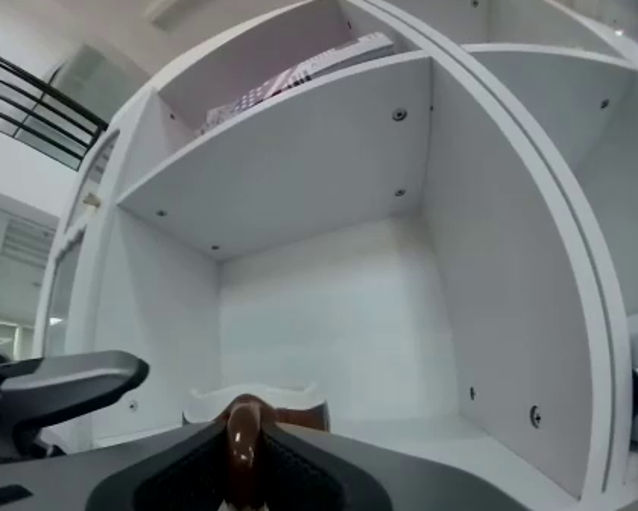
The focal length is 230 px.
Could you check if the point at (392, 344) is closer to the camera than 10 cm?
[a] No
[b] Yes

a

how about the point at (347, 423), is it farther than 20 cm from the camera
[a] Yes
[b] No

a

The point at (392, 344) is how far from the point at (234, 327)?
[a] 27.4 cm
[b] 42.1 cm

a

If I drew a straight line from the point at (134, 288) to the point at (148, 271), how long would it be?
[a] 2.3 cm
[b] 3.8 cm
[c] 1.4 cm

b

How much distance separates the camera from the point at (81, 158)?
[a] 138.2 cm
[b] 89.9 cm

a

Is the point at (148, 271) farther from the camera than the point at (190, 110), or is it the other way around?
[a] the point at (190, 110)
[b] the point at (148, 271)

a

